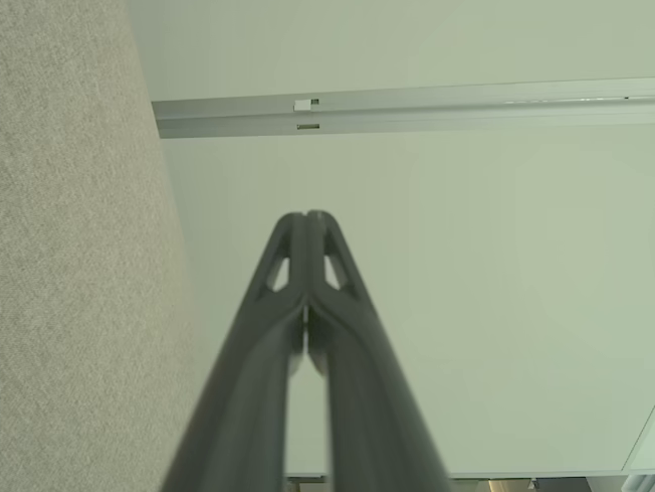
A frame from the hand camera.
The spot at (127,110) sits 32.2 centimeters from the camera.
In this image, the depth of the spot at (495,25) is roughly 63.2 centimeters.
The spot at (511,361) has a depth from the camera of 103.4 centimeters.
In this image, the depth of the spot at (451,189) is roughly 79.6 centimeters.
